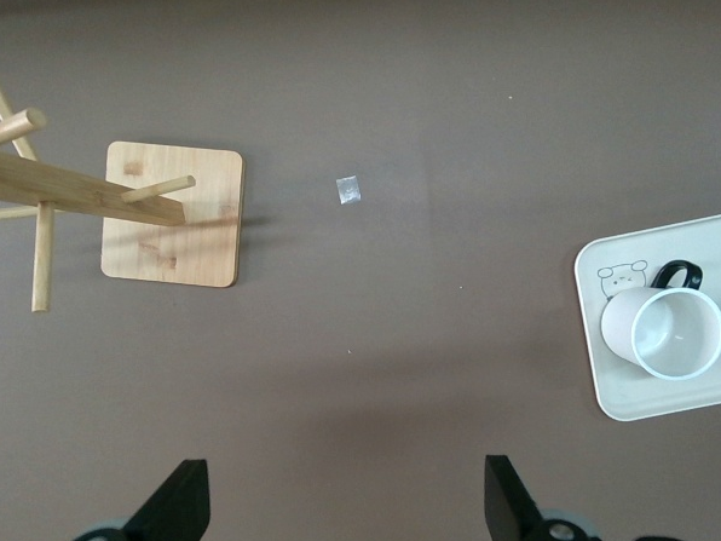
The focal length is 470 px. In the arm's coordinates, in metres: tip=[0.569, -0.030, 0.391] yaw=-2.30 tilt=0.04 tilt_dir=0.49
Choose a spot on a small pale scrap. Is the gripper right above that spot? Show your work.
Small pale scrap: pixel (346, 185)
Going straight down, the gripper lands at: (382, 317)
Offset right in the image ≈ -0.040 m
Offset up in the image ≈ 0.157 m
Image right, in the arm's axes = (cos(yaw), sin(yaw)) = (cos(-2.30), sin(-2.30)) = (-0.666, -0.746)
Image up, in the arm's axes = (-sin(yaw), cos(yaw)) = (0.746, -0.666)
Move = offset right * image right + offset up * image up = -0.040 * (-0.666, -0.746) + 0.157 * (0.746, -0.666) = (0.144, -0.075) m
Target = tip + move = (0.569, -0.030) + (0.144, -0.075) = (0.713, -0.105) m
Distance to move = sqrt(0.144^2 + (-0.075)^2) = 0.162 m
Lined up (within 0.02 m)? 0.162 >= 0.02, so no
